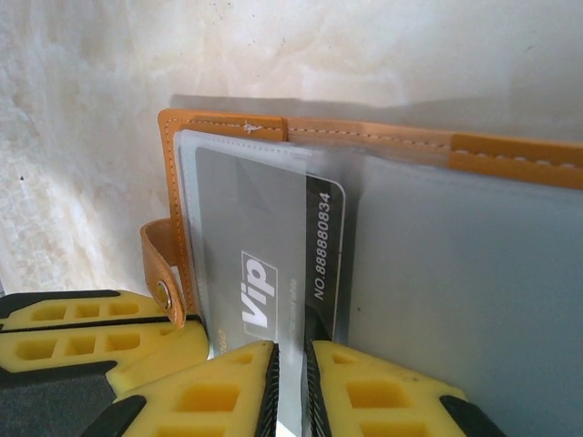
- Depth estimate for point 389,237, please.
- Point 389,237 sits about 7.3cm away.
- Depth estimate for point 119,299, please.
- Point 119,299 sits about 13.9cm away.
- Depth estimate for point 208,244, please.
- Point 208,244 sits about 11.6cm away.
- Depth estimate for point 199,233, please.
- Point 199,233 sits about 11.9cm away.
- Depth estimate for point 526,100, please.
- Point 526,100 sits about 6.1cm away.
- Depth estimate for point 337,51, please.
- Point 337,51 sits about 8.2cm away.
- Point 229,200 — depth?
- It's about 10.2cm away.
